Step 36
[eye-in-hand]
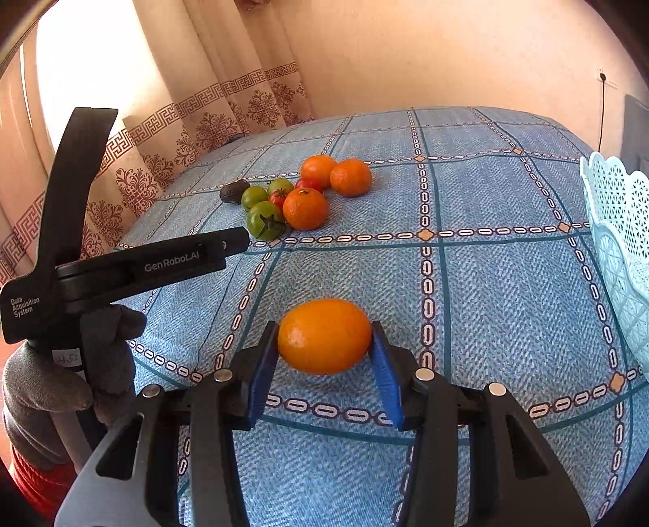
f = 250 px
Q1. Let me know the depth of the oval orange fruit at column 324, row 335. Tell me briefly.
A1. The depth is 10.1 centimetres.

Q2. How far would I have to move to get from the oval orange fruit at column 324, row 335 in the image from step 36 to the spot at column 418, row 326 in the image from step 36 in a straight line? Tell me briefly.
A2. 6.0 centimetres or so.

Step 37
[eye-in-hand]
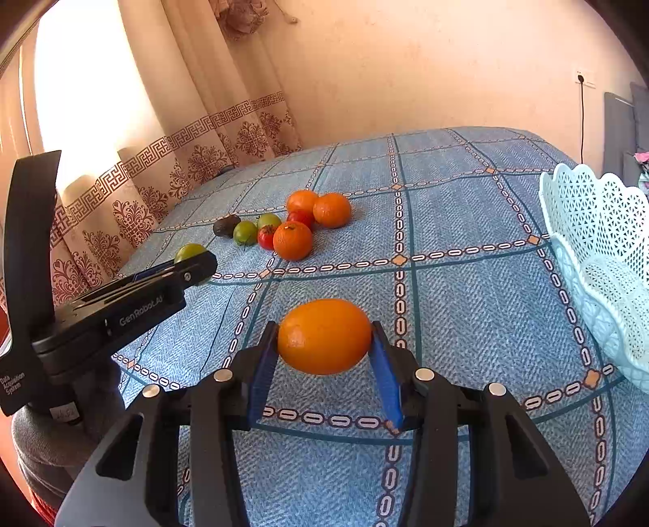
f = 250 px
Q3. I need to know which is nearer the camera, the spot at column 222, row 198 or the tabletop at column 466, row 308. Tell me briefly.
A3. Should be the tabletop at column 466, row 308.

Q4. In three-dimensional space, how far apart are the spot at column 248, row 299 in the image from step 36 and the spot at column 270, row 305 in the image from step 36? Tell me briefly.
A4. Best guess: 1.9 centimetres.

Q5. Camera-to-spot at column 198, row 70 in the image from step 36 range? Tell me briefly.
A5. 46.0 centimetres.

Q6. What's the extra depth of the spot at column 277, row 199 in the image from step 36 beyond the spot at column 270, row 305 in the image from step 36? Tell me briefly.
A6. The gap is 5.3 centimetres.

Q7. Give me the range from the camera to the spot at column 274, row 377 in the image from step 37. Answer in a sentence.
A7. The camera is 15.4 centimetres from the spot at column 274, row 377 in the image from step 37.

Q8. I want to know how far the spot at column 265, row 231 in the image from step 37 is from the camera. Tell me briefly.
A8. 25.3 centimetres, roughly.

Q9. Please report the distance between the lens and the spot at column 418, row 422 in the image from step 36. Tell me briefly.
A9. Depth: 6.2 centimetres.

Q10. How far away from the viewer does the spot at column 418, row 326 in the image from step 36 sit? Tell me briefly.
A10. Around 12.9 centimetres.

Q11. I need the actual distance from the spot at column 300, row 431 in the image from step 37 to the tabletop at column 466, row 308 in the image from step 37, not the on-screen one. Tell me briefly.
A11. Around 13.1 centimetres.

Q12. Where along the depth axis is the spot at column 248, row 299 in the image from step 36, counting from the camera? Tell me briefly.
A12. Its depth is about 17.8 centimetres.

